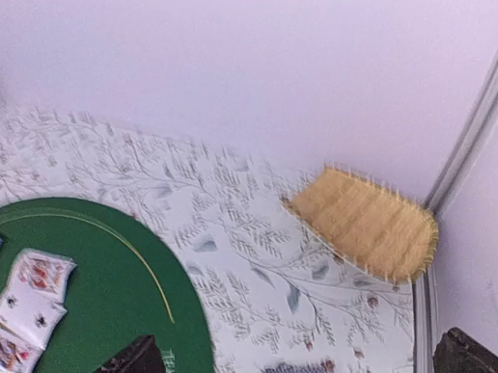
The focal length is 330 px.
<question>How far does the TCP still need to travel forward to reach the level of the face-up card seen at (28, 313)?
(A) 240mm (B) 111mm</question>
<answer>B</answer>
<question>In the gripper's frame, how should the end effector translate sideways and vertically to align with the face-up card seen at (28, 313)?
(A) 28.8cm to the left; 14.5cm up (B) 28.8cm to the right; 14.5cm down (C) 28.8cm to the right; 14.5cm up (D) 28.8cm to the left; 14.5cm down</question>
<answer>D</answer>
